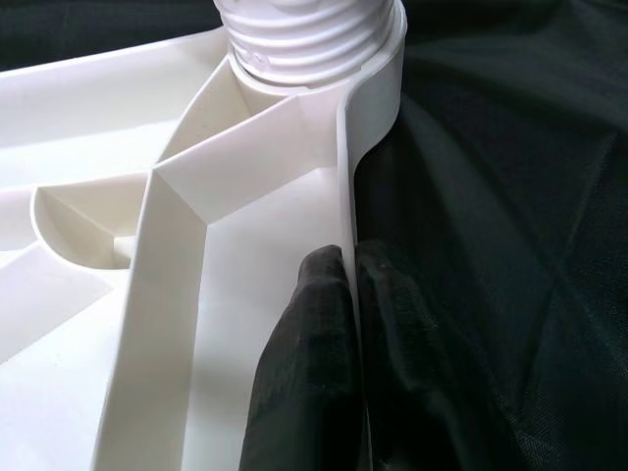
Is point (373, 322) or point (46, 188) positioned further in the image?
point (46, 188)

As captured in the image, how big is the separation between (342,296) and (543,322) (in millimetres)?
65

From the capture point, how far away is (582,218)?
114 mm

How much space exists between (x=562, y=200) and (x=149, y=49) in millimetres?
159

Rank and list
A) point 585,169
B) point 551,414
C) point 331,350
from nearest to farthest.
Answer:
point 331,350 → point 551,414 → point 585,169

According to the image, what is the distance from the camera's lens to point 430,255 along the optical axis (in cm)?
11.9

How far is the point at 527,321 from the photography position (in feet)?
0.337

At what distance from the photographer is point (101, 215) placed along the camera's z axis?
0.492 ft

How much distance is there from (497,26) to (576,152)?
0.068m

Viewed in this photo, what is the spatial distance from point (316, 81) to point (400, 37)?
0.124ft

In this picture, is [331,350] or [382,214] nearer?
[331,350]

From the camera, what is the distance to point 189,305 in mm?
131

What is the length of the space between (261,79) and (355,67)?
3.2cm

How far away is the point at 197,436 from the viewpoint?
0.364 ft

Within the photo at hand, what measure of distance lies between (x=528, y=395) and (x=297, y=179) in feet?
0.330

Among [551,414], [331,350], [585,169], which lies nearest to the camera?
[331,350]

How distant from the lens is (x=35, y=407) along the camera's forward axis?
13.1 cm

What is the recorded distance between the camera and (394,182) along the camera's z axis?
0.132m

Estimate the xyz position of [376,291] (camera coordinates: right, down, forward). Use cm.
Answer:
(1.0, 1.0, 6.8)

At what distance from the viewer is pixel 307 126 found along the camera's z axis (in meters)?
0.134

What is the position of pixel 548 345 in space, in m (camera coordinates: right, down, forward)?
(0.057, 0.028, 0.099)

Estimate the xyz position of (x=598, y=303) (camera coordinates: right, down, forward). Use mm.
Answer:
(73, 18, 102)
